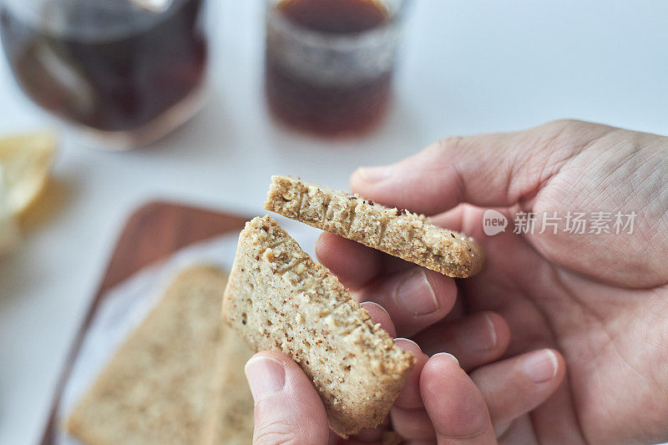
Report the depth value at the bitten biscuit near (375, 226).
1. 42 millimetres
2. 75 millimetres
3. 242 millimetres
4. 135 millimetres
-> 3
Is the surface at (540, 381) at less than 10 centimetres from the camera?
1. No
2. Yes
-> 1
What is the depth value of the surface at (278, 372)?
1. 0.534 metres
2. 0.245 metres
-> 2
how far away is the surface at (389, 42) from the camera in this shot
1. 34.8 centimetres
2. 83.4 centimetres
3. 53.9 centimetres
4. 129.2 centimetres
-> 1
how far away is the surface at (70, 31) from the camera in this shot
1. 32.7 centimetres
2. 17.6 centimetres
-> 1
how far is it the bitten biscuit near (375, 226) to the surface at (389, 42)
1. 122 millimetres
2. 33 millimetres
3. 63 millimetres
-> 1
